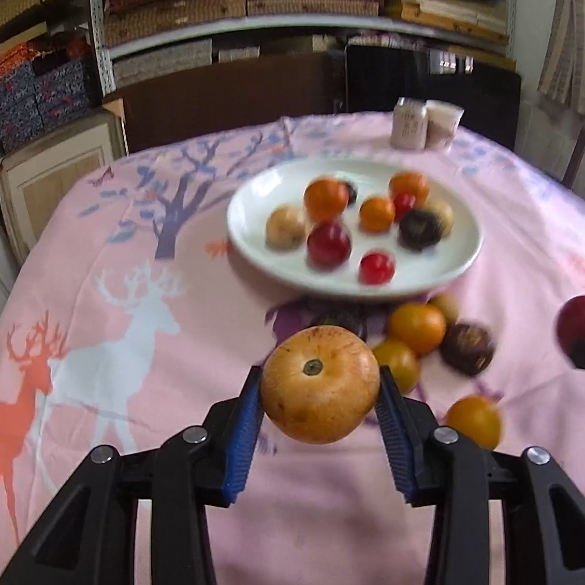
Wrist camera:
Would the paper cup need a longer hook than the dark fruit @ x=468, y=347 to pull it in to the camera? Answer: Yes.
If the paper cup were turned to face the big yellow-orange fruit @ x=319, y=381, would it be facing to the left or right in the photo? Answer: Left.
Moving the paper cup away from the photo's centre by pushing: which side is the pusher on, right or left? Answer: Left.
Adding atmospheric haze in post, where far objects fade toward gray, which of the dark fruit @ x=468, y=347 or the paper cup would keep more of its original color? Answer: The dark fruit.
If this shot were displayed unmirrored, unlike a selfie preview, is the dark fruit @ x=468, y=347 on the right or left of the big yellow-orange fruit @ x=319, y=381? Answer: Right.
